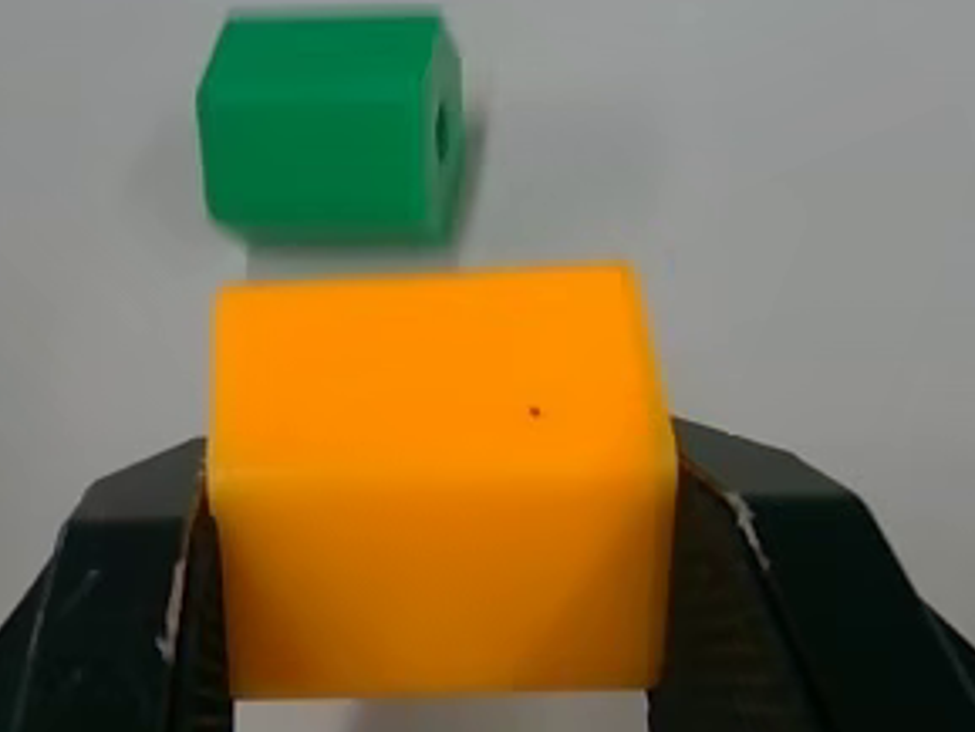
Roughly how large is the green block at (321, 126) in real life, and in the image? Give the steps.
Physical span ≈ 3.6 cm
Edges: (200, 126), (463, 126)
Span in pixels = 463 − 200 = 263 px
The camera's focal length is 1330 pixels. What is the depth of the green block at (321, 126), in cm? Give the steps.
Depth = focal length × physical span ÷ span in pixels = 1330 × 3.6 ÷ 263 = 18.2 cm
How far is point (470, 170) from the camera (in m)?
0.19
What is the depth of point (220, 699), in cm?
8.2
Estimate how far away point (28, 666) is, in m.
0.07
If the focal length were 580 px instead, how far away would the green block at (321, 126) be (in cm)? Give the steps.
Depth = focal length × physical span ÷ span in pixels = 580 × 3.6 ÷ 263 = 7.9 cm
